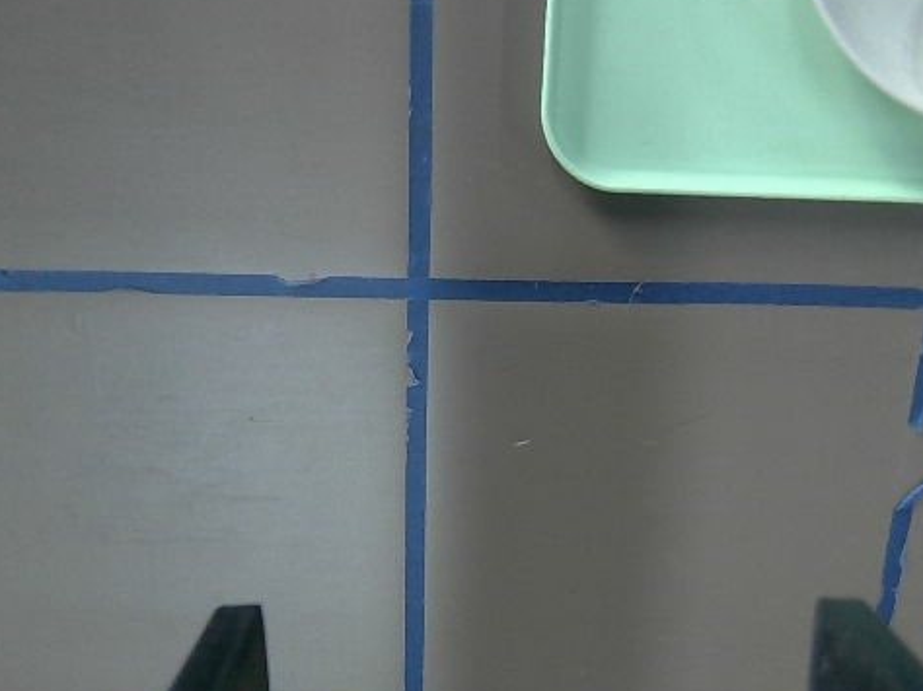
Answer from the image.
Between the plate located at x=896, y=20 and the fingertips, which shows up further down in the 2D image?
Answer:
The fingertips are further down in the 2D image.
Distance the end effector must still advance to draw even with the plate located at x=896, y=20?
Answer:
Something like 26.4 cm.
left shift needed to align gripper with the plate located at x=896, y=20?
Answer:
no
